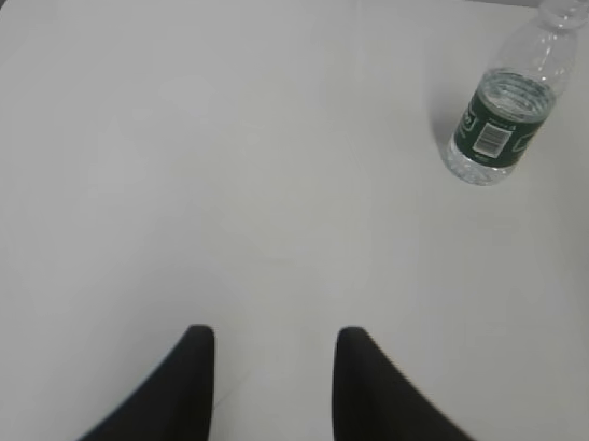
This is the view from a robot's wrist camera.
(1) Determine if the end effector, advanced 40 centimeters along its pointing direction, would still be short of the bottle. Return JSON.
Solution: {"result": false}
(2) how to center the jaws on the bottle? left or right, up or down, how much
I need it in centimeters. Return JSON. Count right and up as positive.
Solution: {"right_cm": 18.4, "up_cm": 2.2}
